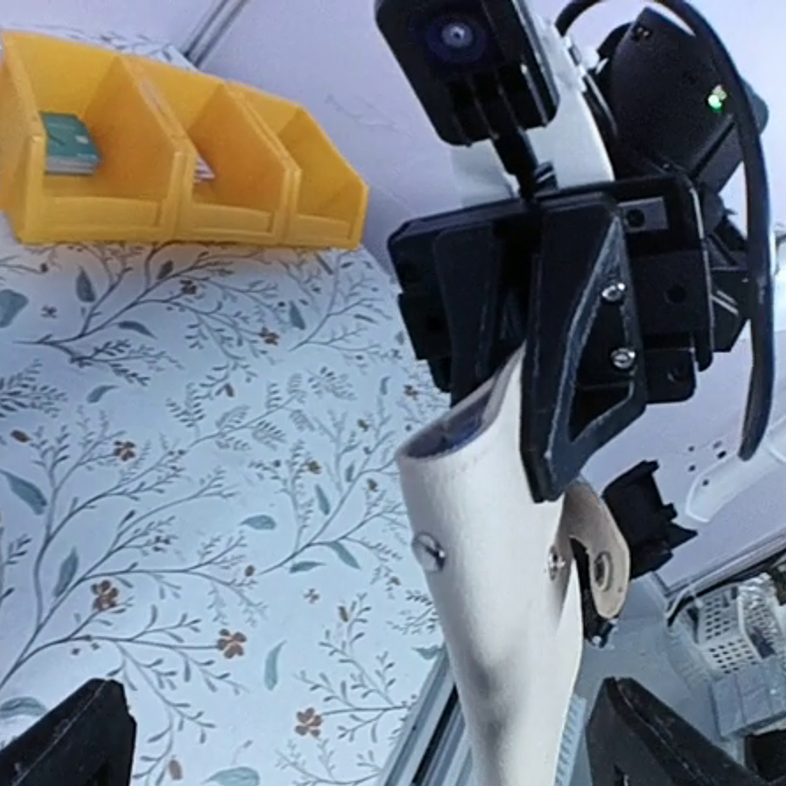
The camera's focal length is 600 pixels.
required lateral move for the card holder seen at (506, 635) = right
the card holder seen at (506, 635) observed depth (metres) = 0.101
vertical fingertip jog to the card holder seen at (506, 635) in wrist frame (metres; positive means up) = +0.008
